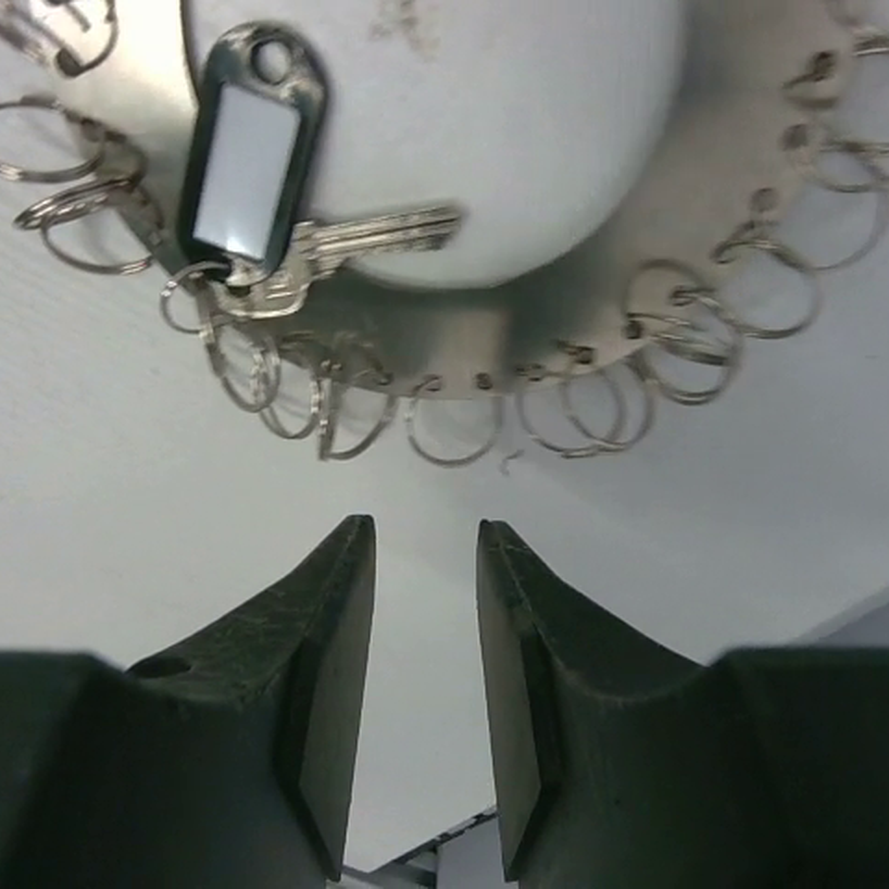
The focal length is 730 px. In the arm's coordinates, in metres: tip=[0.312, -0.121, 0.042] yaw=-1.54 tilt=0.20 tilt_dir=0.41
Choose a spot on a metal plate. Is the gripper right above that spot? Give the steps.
Metal plate: pixel (721, 152)
Where the gripper would land: (437, 432)
Error right in the image ≈ 0.049 m
Error up in the image ≈ 0.069 m
Image right, in the arm's axes = (cos(yaw), sin(yaw)) = (cos(-1.54), sin(-1.54)) = (0.031, -1.000)
Image up, in the arm's axes = (-sin(yaw), cos(yaw)) = (1.000, 0.031)
Move = error right * image right + error up * image up = 0.049 * (0.031, -1.000) + 0.069 * (1.000, 0.031) = (0.071, -0.047) m
Target = tip + move = (0.312, -0.121) + (0.071, -0.047) = (0.383, -0.168) m
Length of the move = sqrt(0.071^2 + (-0.047)^2) = 0.085 m
Lined up (within 0.02 m)? 0.085 >= 0.02, so no
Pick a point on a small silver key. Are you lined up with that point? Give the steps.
Small silver key: pixel (321, 249)
Where the gripper would land: (437, 432)
Error right in the image ≈ -0.024 m
Error up in the image ≈ 0.047 m
Image right, in the arm's axes = (cos(yaw), sin(yaw)) = (cos(-1.54), sin(-1.54)) = (0.031, -1.000)
Image up, in the arm's axes = (-sin(yaw), cos(yaw)) = (1.000, 0.031)
Move = error right * image right + error up * image up = -0.024 * (0.031, -1.000) + 0.047 * (1.000, 0.031) = (0.046, 0.025) m
Target = tip + move = (0.312, -0.121) + (0.046, 0.025) = (0.358, -0.096) m
Length of the move = sqrt(0.046^2 + 0.025^2) = 0.052 m
Lined up (within 0.02 m)? 0.052 >= 0.02, so no
